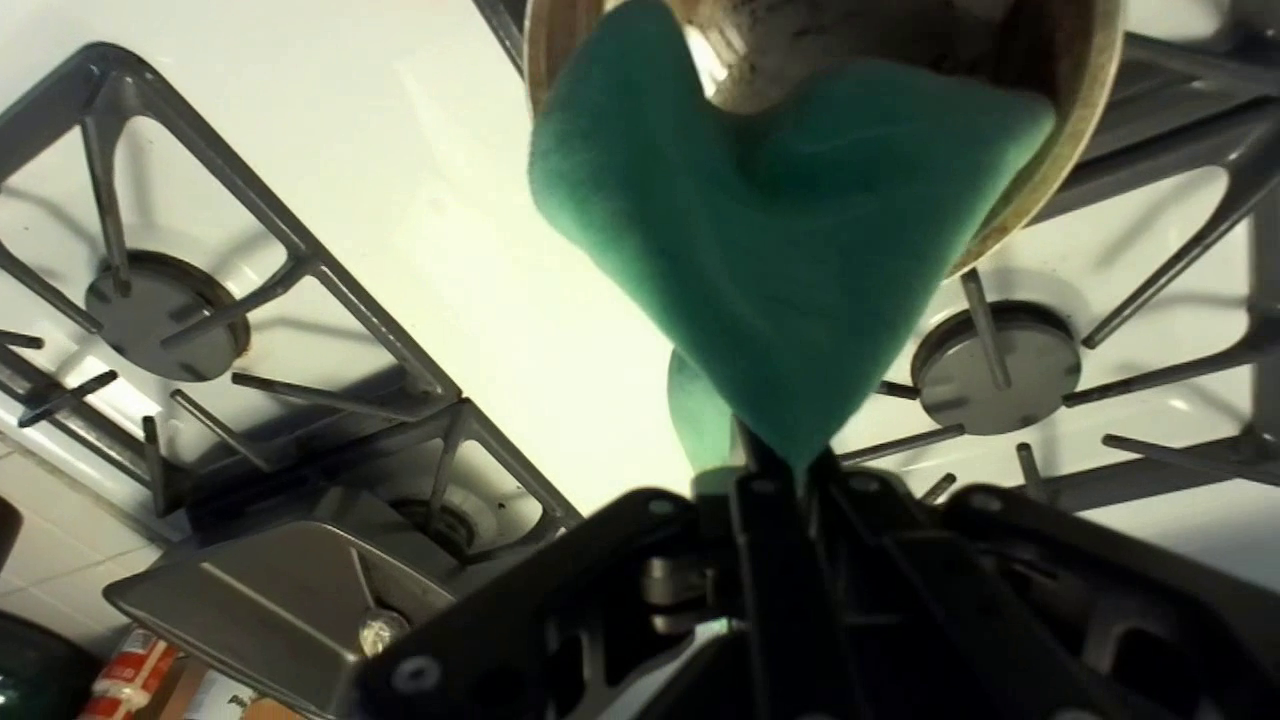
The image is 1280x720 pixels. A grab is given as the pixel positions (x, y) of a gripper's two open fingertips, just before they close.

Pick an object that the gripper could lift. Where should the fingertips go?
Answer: [[52, 373], [96, 403]]

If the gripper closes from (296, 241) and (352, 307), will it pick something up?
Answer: No

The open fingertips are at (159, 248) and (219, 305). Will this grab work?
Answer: No

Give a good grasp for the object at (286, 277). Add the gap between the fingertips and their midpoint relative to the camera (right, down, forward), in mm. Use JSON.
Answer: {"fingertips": [[218, 279], [260, 318]], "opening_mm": 29, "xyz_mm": [-222, -36, 400]}

